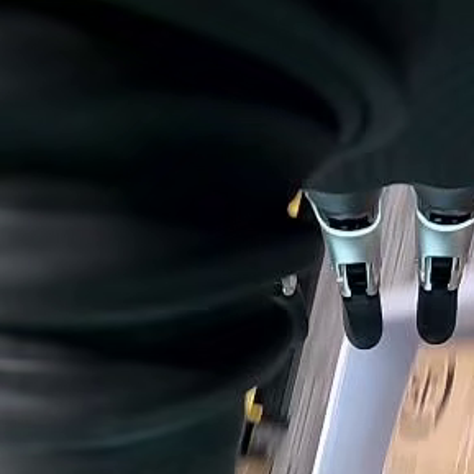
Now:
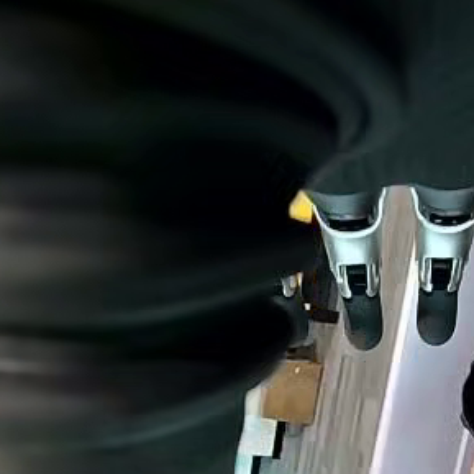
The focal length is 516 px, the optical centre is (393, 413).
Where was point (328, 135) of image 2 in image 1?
on the gripper
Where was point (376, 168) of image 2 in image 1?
on the gripper
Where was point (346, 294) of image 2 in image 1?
on the gripper
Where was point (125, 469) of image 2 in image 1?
on the gripper
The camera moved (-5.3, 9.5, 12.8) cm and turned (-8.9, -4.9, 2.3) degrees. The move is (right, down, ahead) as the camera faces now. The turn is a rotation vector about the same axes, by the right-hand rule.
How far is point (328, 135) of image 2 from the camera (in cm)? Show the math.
Match in image 1: it moves with the camera, so can't triangulate
Depth by eye ≈ 5.7 cm
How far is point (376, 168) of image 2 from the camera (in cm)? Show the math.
Match in image 1: it moves with the camera, so can't triangulate
Depth by eye ≈ 8.2 cm
